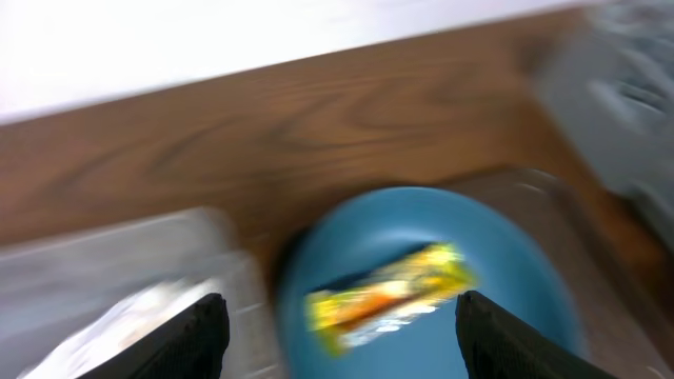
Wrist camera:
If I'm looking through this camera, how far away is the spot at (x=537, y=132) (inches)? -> About 15.1 inches.
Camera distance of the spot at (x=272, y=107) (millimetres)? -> It's roughly 369 millimetres from the lens.
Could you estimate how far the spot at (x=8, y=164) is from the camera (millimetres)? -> Approximately 312 millimetres.
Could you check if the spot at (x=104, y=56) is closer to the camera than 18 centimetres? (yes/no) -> No
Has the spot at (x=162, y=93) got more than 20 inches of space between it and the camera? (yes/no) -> No
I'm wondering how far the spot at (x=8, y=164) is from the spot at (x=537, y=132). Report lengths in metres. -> About 0.535 metres apart.
